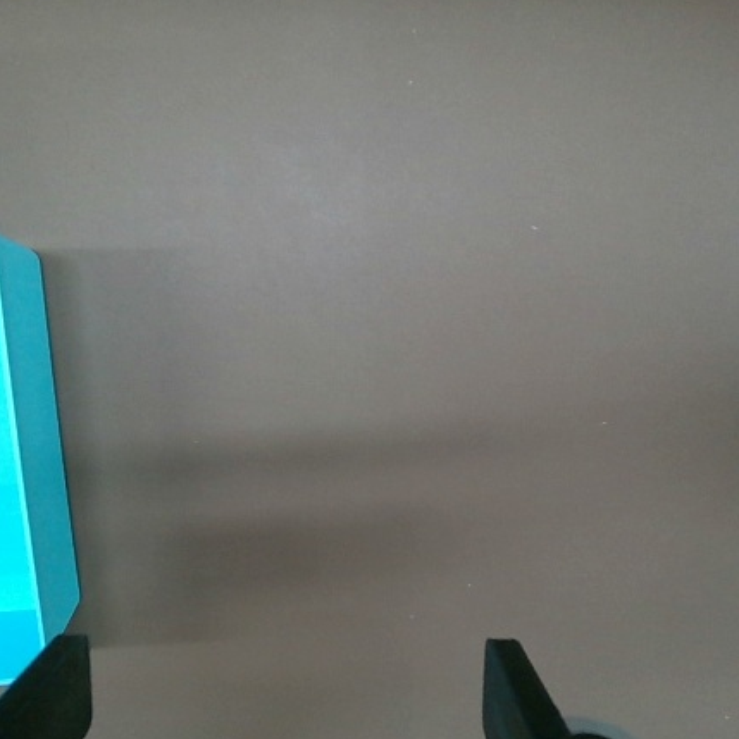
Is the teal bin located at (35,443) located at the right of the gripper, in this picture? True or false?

False.

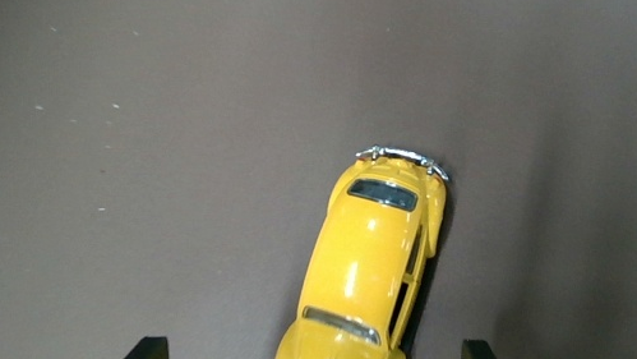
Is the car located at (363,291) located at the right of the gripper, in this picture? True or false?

True.

